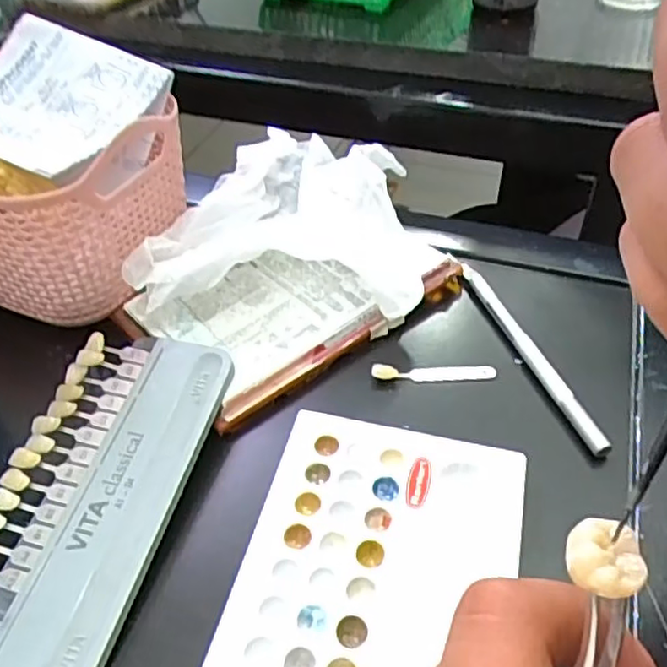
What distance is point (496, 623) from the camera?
4.15 inches

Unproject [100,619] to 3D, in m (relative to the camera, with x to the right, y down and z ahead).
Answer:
(-0.078, 0.095, 0.220)

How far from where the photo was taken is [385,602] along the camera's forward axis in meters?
0.220

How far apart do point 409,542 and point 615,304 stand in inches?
7.15

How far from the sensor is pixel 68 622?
218mm

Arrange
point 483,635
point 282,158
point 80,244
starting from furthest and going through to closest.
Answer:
point 282,158 → point 80,244 → point 483,635

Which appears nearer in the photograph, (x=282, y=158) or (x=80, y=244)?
(x=80, y=244)

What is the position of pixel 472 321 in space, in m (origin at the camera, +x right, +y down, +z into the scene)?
(0.068, -0.006, 0.327)

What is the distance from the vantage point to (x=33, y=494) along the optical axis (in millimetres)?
251

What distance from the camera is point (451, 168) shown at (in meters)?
0.409

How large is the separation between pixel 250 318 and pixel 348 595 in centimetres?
13.9

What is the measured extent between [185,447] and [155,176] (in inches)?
5.25

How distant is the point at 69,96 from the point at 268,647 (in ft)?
0.904

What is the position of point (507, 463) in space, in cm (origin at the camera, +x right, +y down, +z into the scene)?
(6.8, 5.1, 25.7)

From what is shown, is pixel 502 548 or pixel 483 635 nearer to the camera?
pixel 483 635

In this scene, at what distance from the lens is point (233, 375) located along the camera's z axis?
28.6cm

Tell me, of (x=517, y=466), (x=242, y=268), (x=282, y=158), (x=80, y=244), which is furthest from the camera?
(x=282, y=158)

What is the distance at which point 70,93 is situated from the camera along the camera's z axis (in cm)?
33.5

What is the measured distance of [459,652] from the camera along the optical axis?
4.11 inches

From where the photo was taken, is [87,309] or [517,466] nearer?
[517,466]

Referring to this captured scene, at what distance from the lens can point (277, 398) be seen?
0.953 feet

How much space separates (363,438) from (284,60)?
0.926ft

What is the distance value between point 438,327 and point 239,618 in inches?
6.53
